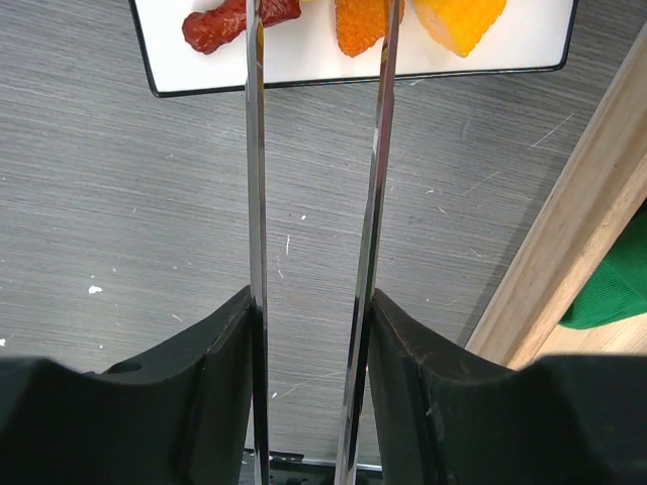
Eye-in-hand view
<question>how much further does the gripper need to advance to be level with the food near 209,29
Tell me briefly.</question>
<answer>Still 11.1 cm.</answer>
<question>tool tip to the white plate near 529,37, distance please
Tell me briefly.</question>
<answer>Estimated at 16.9 cm.</answer>
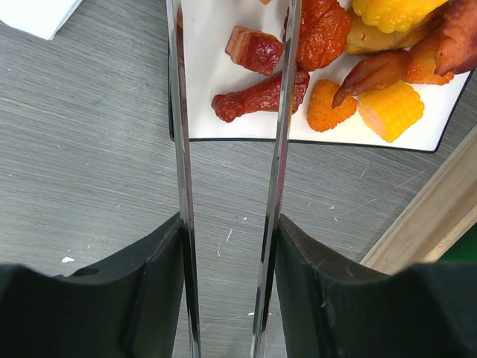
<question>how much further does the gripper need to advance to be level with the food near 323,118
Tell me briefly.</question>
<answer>Still 7.9 cm.</answer>
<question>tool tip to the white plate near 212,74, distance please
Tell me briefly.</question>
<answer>Estimated at 9.2 cm.</answer>
